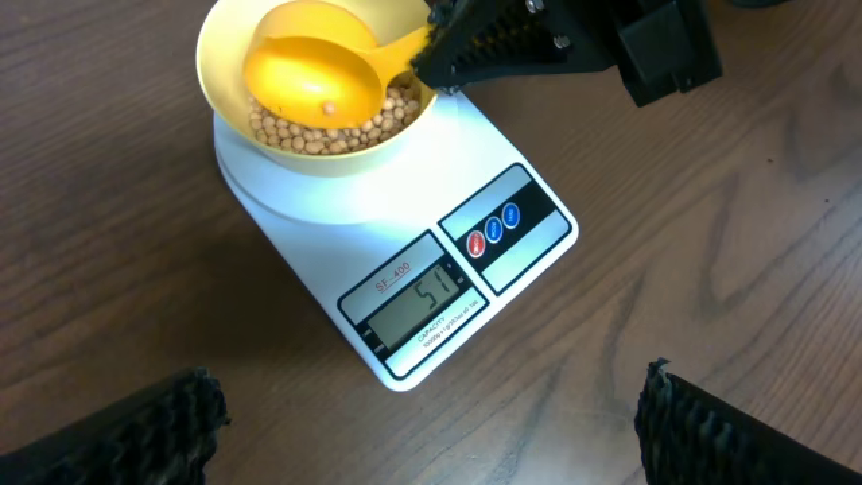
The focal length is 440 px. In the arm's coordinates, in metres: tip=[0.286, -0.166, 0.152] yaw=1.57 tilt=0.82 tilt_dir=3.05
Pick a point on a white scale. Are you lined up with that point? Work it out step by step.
White scale: pixel (445, 256)
Spot straight below the gripper: (405, 404)
Error right in the picture ~ 0.020 m
Error up in the picture ~ 0.080 m
Picture right, in the arm's axes = (cos(yaw), sin(yaw)) = (cos(1.57), sin(1.57)) = (0.001, 1.000)
Picture up, in the arm's axes = (-sin(yaw), cos(yaw)) = (-1.000, 0.001)
Move = error right * picture right + error up * picture up = 0.020 * (0.001, 1.000) + 0.080 * (-1.000, 0.001) = (-0.080, 0.020) m
Target = tip + move = (0.286, -0.166) + (-0.080, 0.020) = (0.206, -0.146) m
Length of the move = sqrt((-0.080)**2 + 0.020**2) = 0.082 m
Lined up (within 0.02 m)? 0.082 >= 0.02, so no
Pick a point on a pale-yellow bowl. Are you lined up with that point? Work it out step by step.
Pale-yellow bowl: pixel (221, 54)
Spot straight below the gripper: (405, 404)
Error right in the picture ~ -0.099 m
Error up in the picture ~ 0.161 m
Picture right, in the arm's axes = (cos(yaw), sin(yaw)) = (cos(1.57), sin(1.57)) = (0.001, 1.000)
Picture up, in the arm's axes = (-sin(yaw), cos(yaw)) = (-1.000, 0.001)
Move = error right * picture right + error up * picture up = -0.099 * (0.001, 1.000) + 0.161 * (-1.000, 0.001) = (-0.161, -0.099) m
Target = tip + move = (0.286, -0.166) + (-0.161, -0.099) = (0.125, -0.265) m
Length of the move = sqrt((-0.161)**2 + (-0.099)**2) = 0.189 m
Lined up (within 0.02 m)? 0.189 >= 0.02, so no
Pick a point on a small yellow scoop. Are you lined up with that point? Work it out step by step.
Small yellow scoop: pixel (313, 74)
Spot straight below the gripper: (405, 404)
Error right in the picture ~ -0.049 m
Error up in the picture ~ 0.138 m
Picture right, in the arm's axes = (cos(yaw), sin(yaw)) = (cos(1.57), sin(1.57)) = (0.001, 1.000)
Picture up, in the arm's axes = (-sin(yaw), cos(yaw)) = (-1.000, 0.001)
Move = error right * picture right + error up * picture up = -0.049 * (0.001, 1.000) + 0.138 * (-1.000, 0.001) = (-0.138, -0.049) m
Target = tip + move = (0.286, -0.166) + (-0.138, -0.049) = (0.148, -0.215) m
Length of the move = sqrt((-0.138)**2 + (-0.049)**2) = 0.146 m
Lined up (within 0.02 m)? 0.146 >= 0.02, so no
